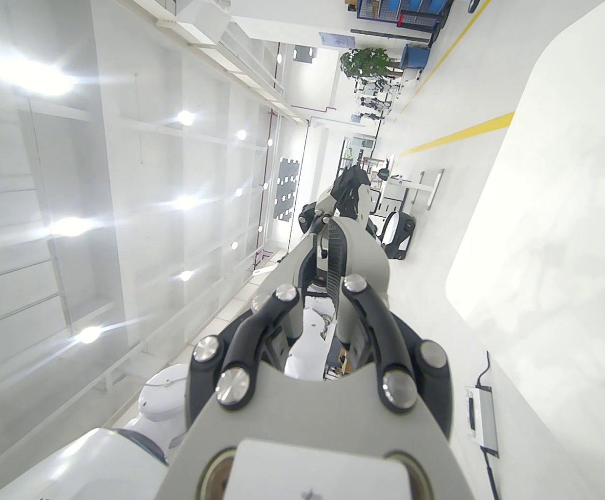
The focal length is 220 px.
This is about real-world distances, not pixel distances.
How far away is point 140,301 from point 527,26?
7.40 m

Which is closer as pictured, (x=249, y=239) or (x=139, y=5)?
(x=139, y=5)

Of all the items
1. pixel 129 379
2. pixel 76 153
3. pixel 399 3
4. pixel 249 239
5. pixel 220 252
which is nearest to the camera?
pixel 399 3

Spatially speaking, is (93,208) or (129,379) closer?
(93,208)

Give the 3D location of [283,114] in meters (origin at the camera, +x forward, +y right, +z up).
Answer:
(8.254, -0.740, 5.394)

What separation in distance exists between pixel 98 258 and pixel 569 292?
20.469 feet

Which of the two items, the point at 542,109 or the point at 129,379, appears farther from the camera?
the point at 129,379

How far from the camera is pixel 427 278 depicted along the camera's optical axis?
2224 mm

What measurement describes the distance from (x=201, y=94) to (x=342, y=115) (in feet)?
15.56

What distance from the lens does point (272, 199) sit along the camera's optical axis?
9.04m

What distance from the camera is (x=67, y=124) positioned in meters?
3.69

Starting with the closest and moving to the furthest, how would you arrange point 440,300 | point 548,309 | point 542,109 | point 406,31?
point 548,309 → point 542,109 → point 440,300 → point 406,31

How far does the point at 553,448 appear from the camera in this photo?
2.695ft

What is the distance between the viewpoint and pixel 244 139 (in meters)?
7.17

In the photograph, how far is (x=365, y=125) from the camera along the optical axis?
7516 mm

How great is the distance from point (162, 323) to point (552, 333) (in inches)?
287.32

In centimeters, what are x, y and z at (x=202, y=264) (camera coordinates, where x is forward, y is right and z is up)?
(700.5, -303.8, -41.0)

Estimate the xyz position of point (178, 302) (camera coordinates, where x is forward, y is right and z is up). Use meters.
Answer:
(6.520, -3.429, -1.421)

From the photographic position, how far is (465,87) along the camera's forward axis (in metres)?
2.14

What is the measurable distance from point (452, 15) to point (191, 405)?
206.22 inches

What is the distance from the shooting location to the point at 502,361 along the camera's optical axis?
0.36 metres

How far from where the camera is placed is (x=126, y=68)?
4104 mm

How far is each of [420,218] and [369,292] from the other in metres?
3.16
